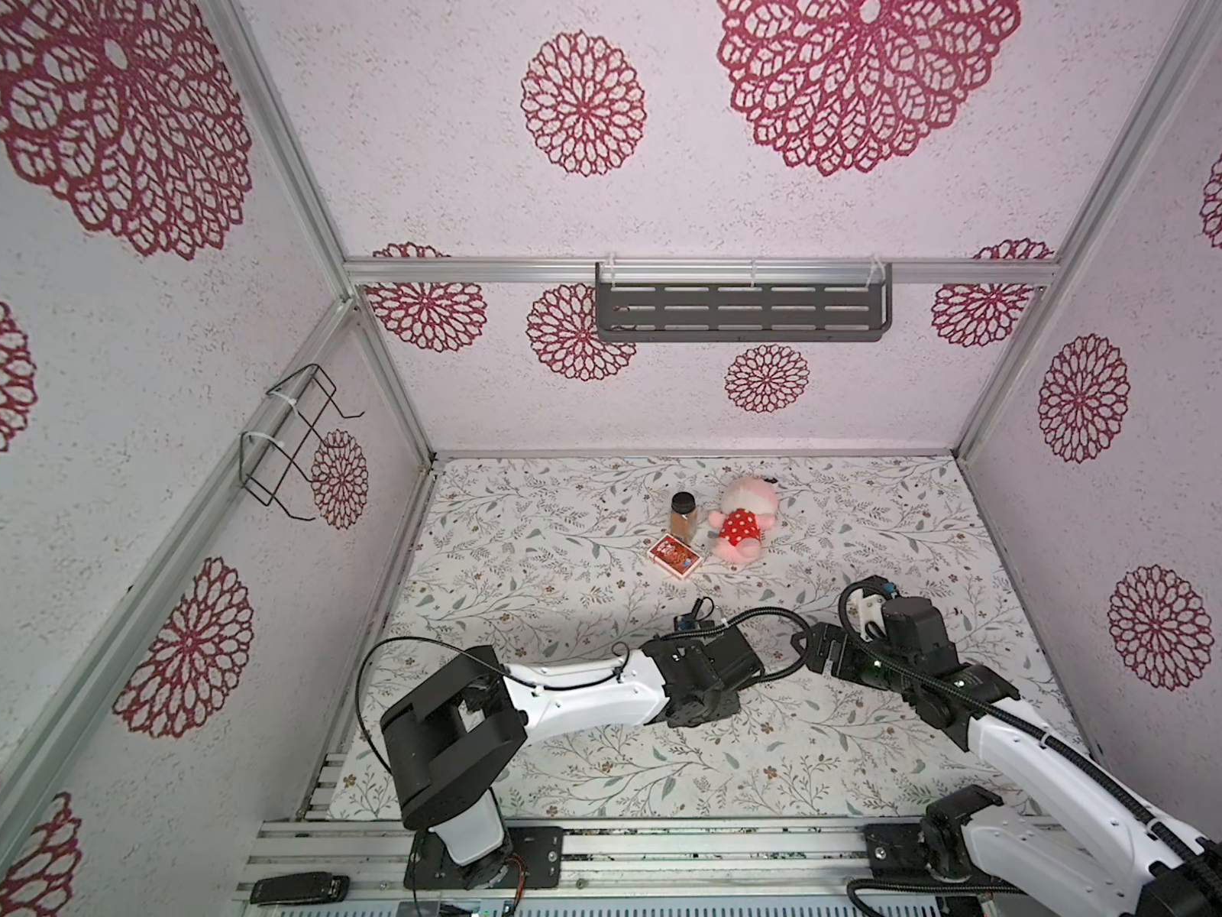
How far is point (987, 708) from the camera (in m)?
0.568
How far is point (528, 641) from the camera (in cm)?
95.5
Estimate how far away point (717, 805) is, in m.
0.799
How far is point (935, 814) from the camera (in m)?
0.686
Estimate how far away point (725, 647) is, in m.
0.667
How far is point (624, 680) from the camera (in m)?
0.555
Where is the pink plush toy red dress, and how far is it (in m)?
(749, 506), 1.066 m
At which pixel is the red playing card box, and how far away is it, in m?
(680, 559), 1.046 m
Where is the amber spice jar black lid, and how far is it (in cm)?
(683, 512), 102.6 cm
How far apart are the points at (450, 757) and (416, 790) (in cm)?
3.4
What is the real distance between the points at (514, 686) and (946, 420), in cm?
110.4
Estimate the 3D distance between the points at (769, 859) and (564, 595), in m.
0.519
